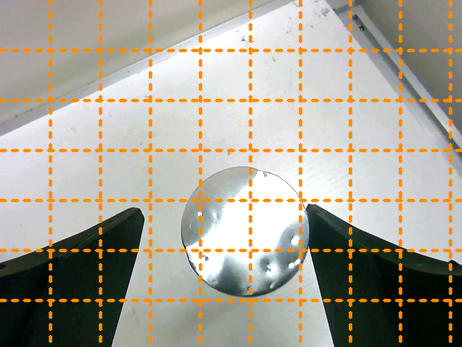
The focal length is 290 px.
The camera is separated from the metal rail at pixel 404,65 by 13 inches.
